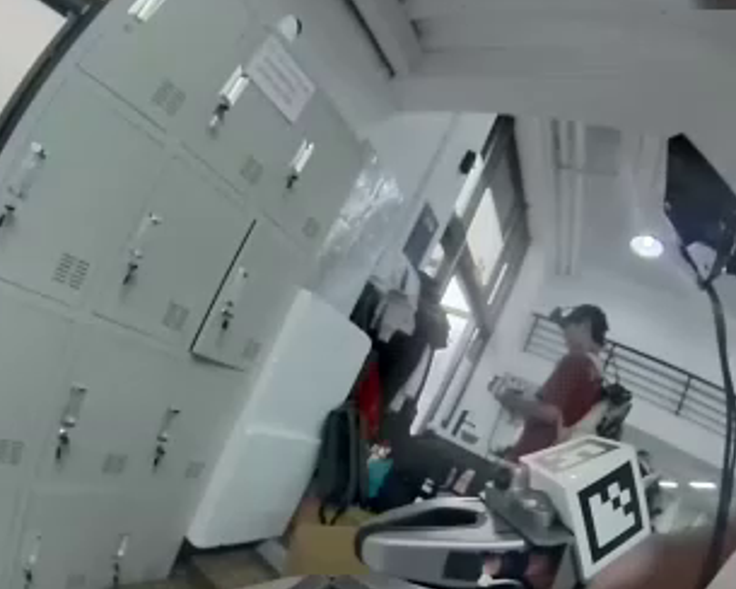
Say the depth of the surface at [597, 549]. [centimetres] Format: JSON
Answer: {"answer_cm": 17.0}
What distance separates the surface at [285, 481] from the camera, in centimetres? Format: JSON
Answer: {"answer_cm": 133.0}
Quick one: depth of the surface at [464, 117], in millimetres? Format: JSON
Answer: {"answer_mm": 2922}
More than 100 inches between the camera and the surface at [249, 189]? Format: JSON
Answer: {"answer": false}
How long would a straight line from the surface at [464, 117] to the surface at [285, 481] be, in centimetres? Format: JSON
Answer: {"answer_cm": 291.2}
